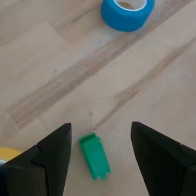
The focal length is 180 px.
Operator: what's the in-plane offset to the small green stapler at [94, 157] from the tool tip's line
Reply in plain English.
Robot: To aim the arm at the small green stapler at [94, 157], jog it 1 millimetre to the left and 45 millimetres down.
Operator: Along the approach direction, how far is the small green stapler at [94, 157] past the fingertips? Reply in plain English.
Robot: Along the gripper's pointing direction, the small green stapler at [94, 157] lies ahead of the fingertips by 28 millimetres.
